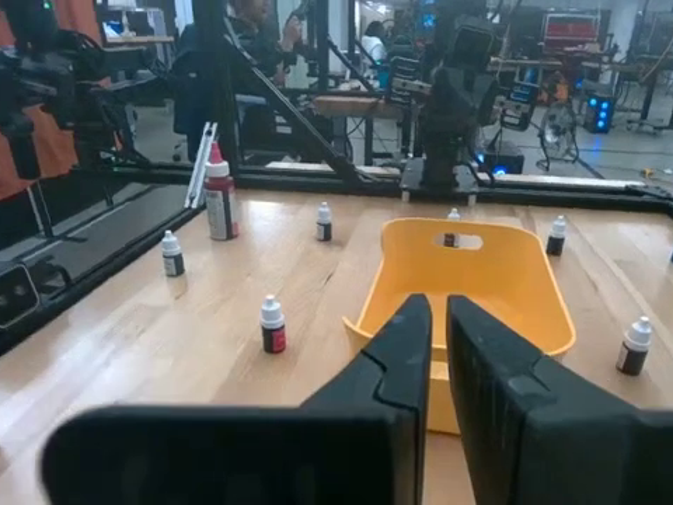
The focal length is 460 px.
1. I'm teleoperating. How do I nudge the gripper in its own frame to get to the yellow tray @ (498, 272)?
Using the gripper's own axes, the move from the fingertips to the yellow tray @ (498, 272) is 9.2 cm to the right, 11.7 cm down and 30.8 cm forward.
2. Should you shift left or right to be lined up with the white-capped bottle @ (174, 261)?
To bring the tool in line with the white-capped bottle @ (174, 261), nudge it left.
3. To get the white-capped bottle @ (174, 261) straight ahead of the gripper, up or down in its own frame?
In the end effector's frame, pointing straight at the white-capped bottle @ (174, 261) requires the gripper to move down.
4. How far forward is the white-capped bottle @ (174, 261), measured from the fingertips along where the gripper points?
The gripper's remaining advance to be level with the white-capped bottle @ (174, 261) is 35.4 cm.
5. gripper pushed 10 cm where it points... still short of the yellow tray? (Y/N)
Y.
